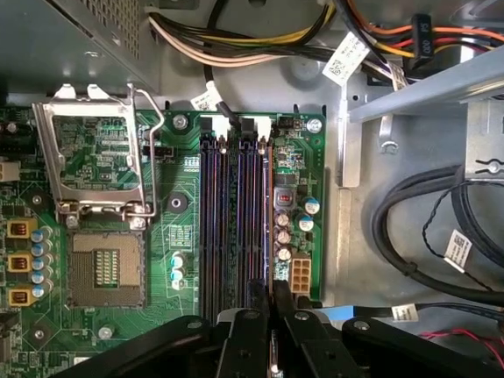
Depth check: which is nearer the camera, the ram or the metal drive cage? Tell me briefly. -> Closer: the metal drive cage
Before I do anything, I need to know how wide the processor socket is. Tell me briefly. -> The processor socket: about 4.1 cm.
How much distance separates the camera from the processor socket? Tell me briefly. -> Approximately 18.9 cm.
